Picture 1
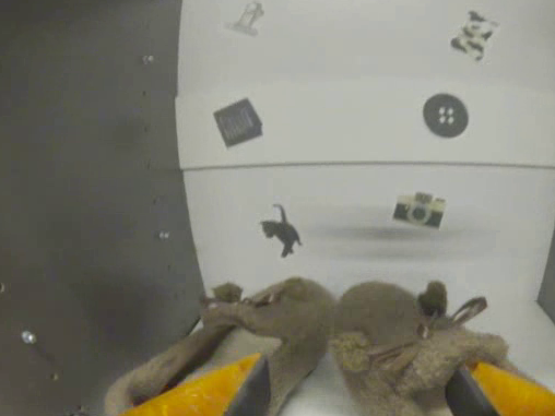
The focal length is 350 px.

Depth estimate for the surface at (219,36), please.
264 mm
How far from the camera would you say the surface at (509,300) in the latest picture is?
270 mm
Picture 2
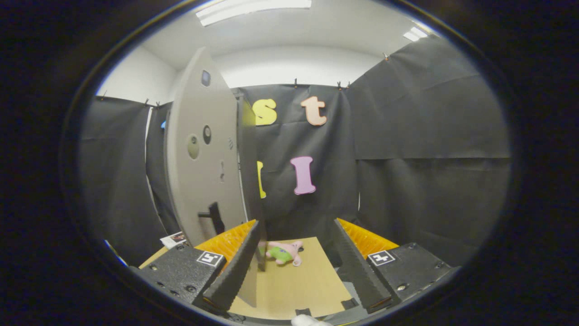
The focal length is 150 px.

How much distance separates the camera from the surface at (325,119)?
1078 mm
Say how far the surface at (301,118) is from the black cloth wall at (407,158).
814 mm
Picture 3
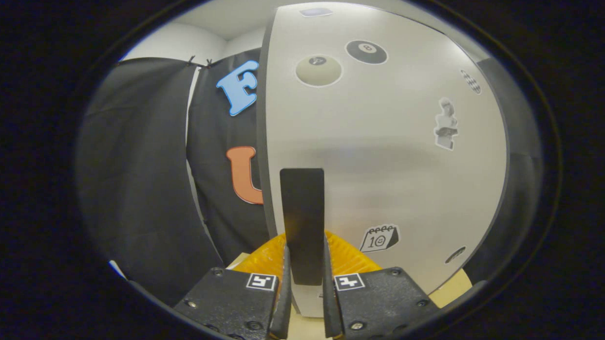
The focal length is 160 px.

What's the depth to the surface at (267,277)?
61 mm
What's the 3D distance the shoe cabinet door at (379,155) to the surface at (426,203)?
96 mm
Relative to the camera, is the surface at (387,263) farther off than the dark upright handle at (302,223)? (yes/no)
Yes
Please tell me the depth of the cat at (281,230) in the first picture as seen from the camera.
295 mm
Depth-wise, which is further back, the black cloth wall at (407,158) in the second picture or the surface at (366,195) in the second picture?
The surface at (366,195) in the second picture
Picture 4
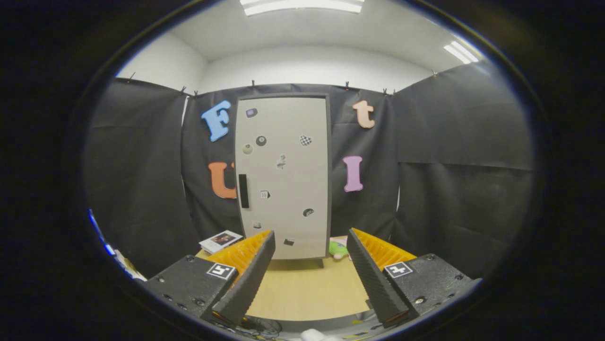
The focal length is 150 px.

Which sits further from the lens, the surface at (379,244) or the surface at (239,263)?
The surface at (379,244)
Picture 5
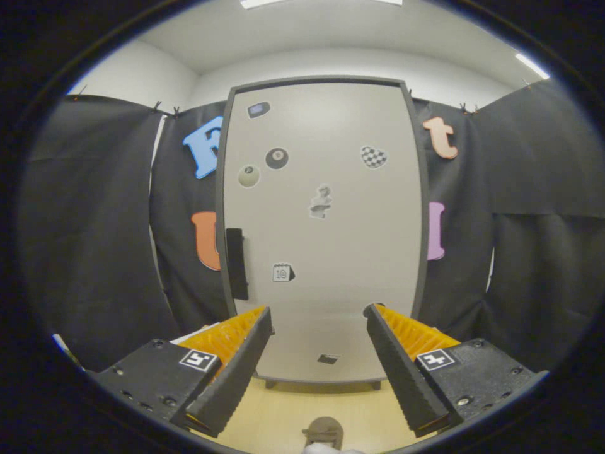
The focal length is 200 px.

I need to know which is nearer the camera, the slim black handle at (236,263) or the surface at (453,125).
The slim black handle at (236,263)
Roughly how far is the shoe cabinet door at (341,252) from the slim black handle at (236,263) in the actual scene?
203 mm
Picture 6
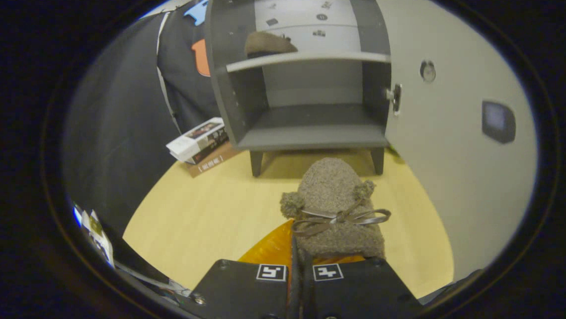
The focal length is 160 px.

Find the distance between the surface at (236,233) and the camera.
301 mm
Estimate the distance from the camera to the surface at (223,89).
290 mm
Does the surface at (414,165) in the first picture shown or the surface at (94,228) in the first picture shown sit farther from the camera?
The surface at (414,165) in the first picture shown
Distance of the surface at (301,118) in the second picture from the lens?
1074 mm
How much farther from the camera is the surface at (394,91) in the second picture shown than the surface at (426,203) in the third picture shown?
408 mm
